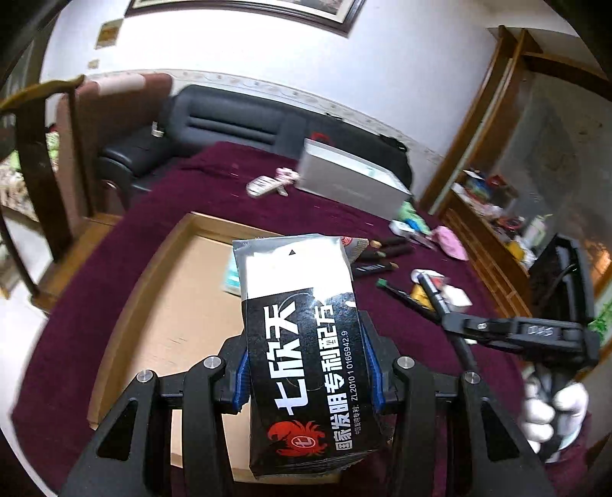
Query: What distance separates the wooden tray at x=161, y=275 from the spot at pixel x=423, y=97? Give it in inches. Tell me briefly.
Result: Best guess: 79in.
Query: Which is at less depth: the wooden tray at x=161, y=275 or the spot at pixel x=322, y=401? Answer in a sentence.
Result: The spot at pixel x=322, y=401 sits closer.
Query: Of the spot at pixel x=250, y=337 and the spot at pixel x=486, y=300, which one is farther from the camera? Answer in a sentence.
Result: The spot at pixel x=486, y=300 is the farther one.
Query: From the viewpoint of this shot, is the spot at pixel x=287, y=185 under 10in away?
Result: no
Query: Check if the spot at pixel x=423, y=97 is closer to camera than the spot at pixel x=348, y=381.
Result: no
